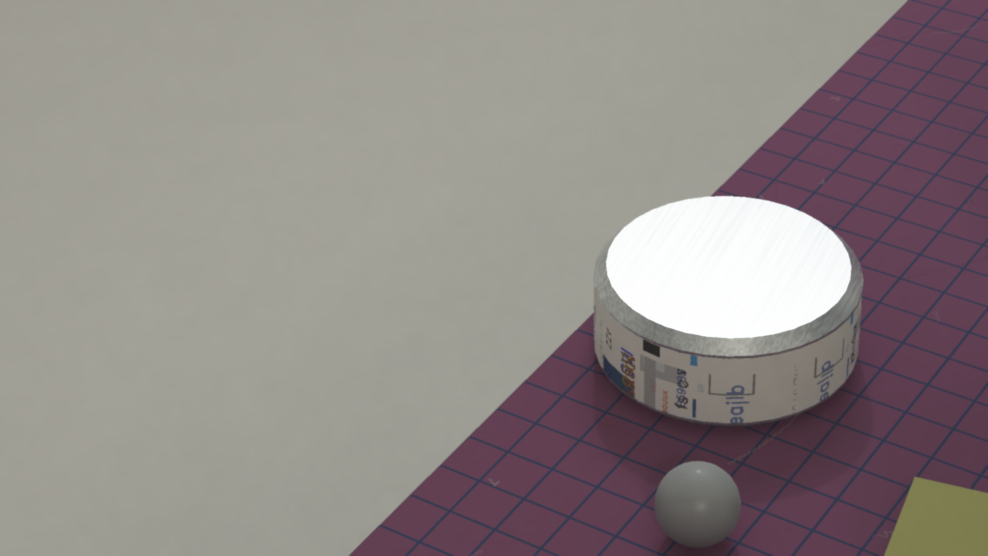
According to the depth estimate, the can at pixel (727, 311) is 723mm from the camera.
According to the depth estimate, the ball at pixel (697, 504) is 672mm from the camera.
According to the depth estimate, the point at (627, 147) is 2071mm from the camera.
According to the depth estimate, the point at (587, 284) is 1907mm from the camera.
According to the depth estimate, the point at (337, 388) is 1807mm from the camera.
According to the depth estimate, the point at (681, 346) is 714mm from the camera.
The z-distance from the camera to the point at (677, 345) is 715mm.
